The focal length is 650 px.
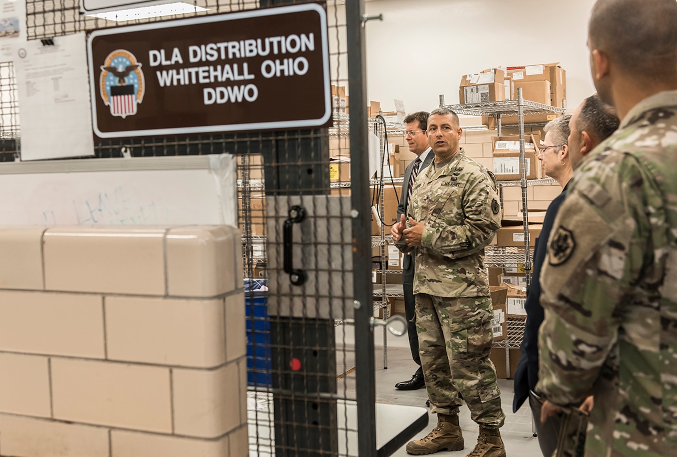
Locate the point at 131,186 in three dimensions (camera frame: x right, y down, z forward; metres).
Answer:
(-0.40, -0.08, 1.26)

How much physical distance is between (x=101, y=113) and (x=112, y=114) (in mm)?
23

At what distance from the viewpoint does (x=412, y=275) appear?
4.30m

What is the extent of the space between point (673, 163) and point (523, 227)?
3749 millimetres

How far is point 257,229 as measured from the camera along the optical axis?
124 centimetres

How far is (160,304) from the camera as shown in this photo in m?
1.11

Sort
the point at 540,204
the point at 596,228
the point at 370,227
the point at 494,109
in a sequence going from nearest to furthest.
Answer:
the point at 596,228, the point at 370,227, the point at 494,109, the point at 540,204

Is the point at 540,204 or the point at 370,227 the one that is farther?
the point at 540,204

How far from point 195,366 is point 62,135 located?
584 millimetres

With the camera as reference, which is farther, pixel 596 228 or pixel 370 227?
pixel 370 227

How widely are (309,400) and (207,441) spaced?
21 centimetres

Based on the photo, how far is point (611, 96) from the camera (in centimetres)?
111

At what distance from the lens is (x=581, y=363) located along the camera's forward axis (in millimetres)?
1004

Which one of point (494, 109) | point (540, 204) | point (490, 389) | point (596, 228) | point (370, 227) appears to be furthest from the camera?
point (540, 204)

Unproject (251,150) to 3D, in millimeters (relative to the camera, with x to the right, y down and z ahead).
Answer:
(-162, -146, 1209)

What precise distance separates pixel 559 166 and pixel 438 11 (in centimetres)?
463

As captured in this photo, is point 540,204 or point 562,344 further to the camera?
point 540,204

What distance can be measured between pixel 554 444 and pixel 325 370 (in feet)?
2.58

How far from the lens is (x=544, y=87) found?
5434mm

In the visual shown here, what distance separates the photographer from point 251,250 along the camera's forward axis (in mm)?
1287

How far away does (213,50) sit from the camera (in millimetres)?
1193

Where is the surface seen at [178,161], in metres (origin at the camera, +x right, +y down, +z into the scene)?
(-0.30, -0.13, 1.22)

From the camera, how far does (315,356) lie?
47.5 inches
